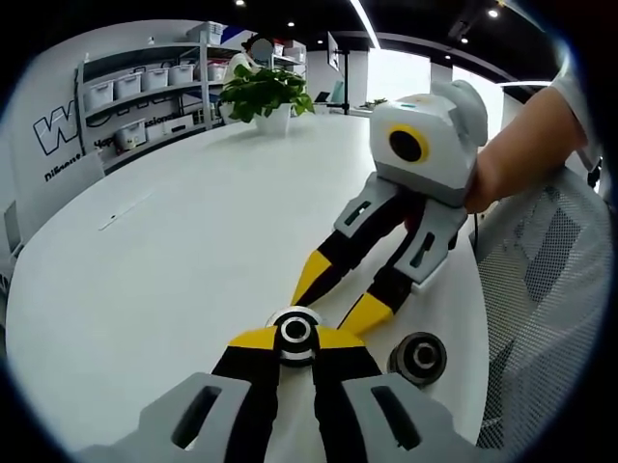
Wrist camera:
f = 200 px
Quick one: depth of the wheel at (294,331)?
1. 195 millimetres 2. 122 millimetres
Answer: 2
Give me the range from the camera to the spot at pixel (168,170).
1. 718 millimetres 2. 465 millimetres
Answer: 2
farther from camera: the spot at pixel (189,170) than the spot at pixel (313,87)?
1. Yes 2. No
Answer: 2
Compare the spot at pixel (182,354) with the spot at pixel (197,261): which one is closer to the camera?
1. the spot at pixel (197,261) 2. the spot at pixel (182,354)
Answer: 2
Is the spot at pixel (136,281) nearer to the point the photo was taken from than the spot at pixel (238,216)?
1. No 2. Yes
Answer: 2
